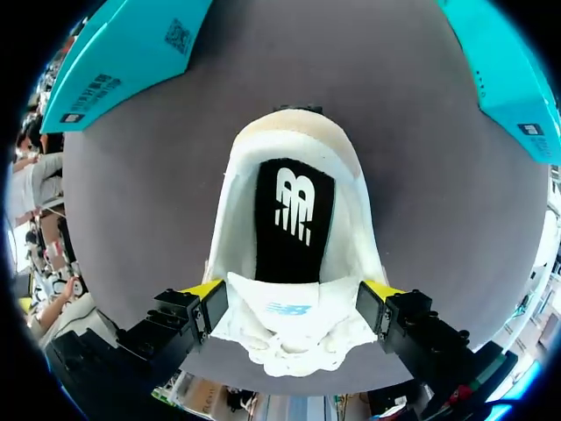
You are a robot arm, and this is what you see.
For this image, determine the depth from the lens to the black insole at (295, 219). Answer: 0.141 m
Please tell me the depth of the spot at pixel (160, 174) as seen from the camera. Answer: 0.179 m
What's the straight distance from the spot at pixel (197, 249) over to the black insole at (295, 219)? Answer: 0.137 m
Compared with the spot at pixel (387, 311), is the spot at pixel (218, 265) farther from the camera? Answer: yes
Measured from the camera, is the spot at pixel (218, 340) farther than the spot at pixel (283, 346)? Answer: yes
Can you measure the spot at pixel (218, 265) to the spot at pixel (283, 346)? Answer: 0.099 m
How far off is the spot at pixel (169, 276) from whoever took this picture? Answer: 0.216 m
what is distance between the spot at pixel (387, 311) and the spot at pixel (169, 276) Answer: 0.272 m
